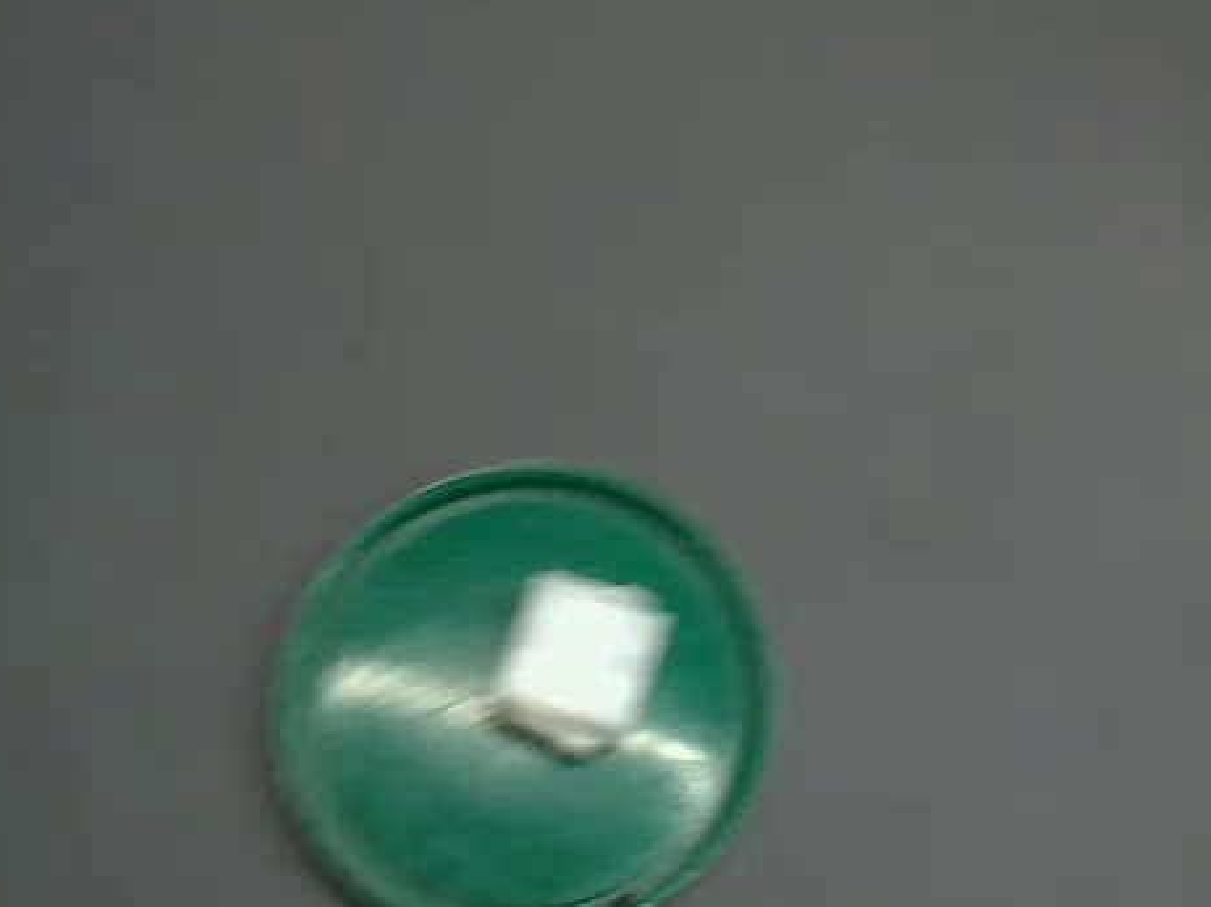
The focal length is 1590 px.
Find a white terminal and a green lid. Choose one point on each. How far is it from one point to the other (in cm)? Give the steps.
White terminal: pixel (583, 659), depth: about 29.3 cm
Green lid: pixel (412, 842), depth: about 27.4 cm
Difference across the image: about 3.9 cm
Depth difference = 29.3 - 27.4 = 1.9 cm
Straight-line distance = sqrt(difference across the image^2 + depth difference^2) = sqrt(3.9^2 + 1.9^2) = 4.3 cm
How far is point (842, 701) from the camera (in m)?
0.308
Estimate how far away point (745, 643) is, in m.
0.305
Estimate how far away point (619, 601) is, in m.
0.301
